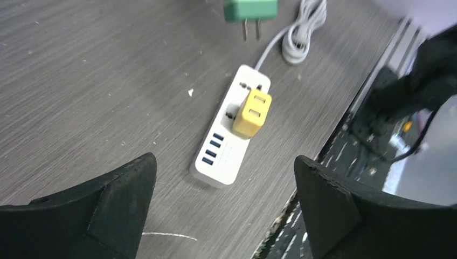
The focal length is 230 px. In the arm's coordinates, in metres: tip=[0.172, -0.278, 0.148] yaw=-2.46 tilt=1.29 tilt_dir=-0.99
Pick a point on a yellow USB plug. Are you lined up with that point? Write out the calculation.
Yellow USB plug: pixel (251, 116)
Where the gripper would land if it went straight down: (189, 190)
Offset right in the image: about 0.045 m
Offset up in the image: about 0.064 m
Image right, in the arm's axes = (cos(yaw), sin(yaw)) = (cos(-2.46), sin(-2.46)) = (-0.777, -0.630)
Image up, in the arm's axes = (-sin(yaw), cos(yaw)) = (0.630, -0.777)
Move = offset right * image right + offset up * image up = 0.045 * (-0.777, -0.630) + 0.064 * (0.630, -0.777) = (0.005, -0.078) m
Target = tip + move = (0.172, -0.278) + (0.005, -0.078) = (0.177, -0.356) m
Length of the move = sqrt(0.005^2 + (-0.078)^2) = 0.078 m
Lined up (within 0.02 m)? 0.078 >= 0.02, so no
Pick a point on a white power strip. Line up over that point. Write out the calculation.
White power strip: pixel (216, 164)
Where the gripper would land if it went straight down: (189, 190)
Offset right in the image: about 0.022 m
Offset up in the image: about 0.024 m
Image right, in the arm's axes = (cos(yaw), sin(yaw)) = (cos(-2.46), sin(-2.46)) = (-0.777, -0.630)
Image up, in the arm's axes = (-sin(yaw), cos(yaw)) = (0.630, -0.777)
Move = offset right * image right + offset up * image up = 0.022 * (-0.777, -0.630) + 0.024 * (0.630, -0.777) = (-0.002, -0.033) m
Target = tip + move = (0.172, -0.278) + (-0.002, -0.033) = (0.170, -0.311) m
Length of the move = sqrt((-0.002)^2 + (-0.033)^2) = 0.033 m
Lined up to begin with (within 0.02 m)? 0.033 >= 0.02, so no
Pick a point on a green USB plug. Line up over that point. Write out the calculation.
Green USB plug: pixel (243, 11)
Where the gripper would land if it went straight down: (189, 190)
Offset right in the image: about 0.010 m
Offset up in the image: about 0.116 m
Image right, in the arm's axes = (cos(yaw), sin(yaw)) = (cos(-2.46), sin(-2.46)) = (-0.777, -0.630)
Image up, in the arm's axes = (-sin(yaw), cos(yaw)) = (0.630, -0.777)
Move = offset right * image right + offset up * image up = 0.010 * (-0.777, -0.630) + 0.116 * (0.630, -0.777) = (0.065, -0.096) m
Target = tip + move = (0.172, -0.278) + (0.065, -0.096) = (0.237, -0.374) m
Length of the move = sqrt(0.065^2 + (-0.096)^2) = 0.116 m
Lined up to begin with (within 0.02 m)? 0.116 >= 0.02, so no
